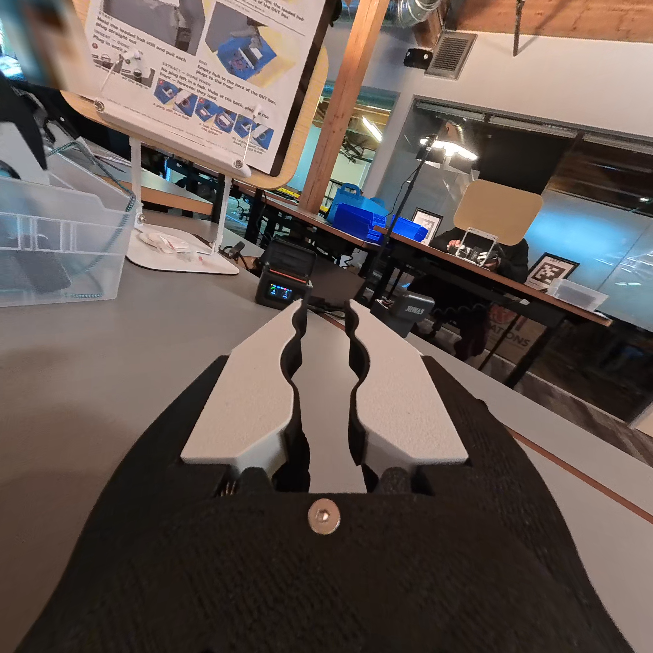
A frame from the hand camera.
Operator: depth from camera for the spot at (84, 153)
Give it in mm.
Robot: about 631 mm
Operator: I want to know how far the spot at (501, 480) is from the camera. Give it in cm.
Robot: about 5.9 cm
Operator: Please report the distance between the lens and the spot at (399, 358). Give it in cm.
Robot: about 9.4 cm
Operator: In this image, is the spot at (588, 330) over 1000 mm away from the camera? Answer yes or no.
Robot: yes
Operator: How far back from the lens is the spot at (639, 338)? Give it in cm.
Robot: about 276.1 cm
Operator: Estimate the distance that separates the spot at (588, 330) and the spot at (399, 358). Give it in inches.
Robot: about 157.5 in
